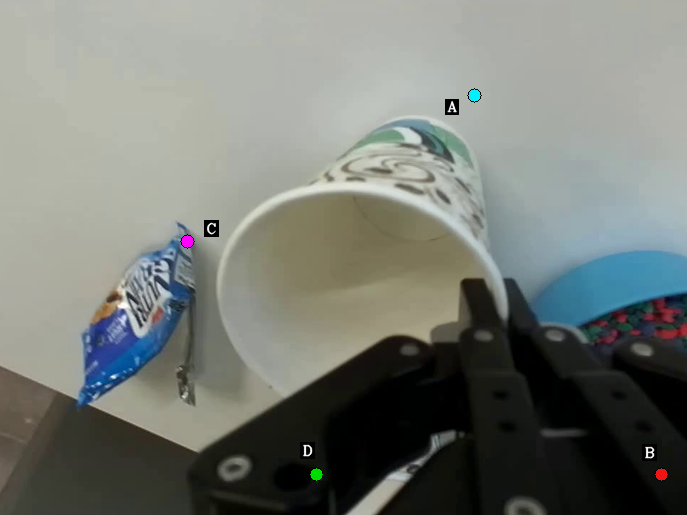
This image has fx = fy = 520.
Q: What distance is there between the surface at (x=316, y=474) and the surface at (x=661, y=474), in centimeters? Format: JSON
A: {"result_cm": 5.2}
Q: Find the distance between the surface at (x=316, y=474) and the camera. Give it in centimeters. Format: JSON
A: {"result_cm": 8.6}
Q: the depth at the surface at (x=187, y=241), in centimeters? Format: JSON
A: {"result_cm": 29.9}
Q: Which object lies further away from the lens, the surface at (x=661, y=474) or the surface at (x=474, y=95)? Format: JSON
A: {"result": "surface at (x=474, y=95)"}
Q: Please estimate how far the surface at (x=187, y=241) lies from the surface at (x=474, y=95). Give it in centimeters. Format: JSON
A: {"result_cm": 17.1}
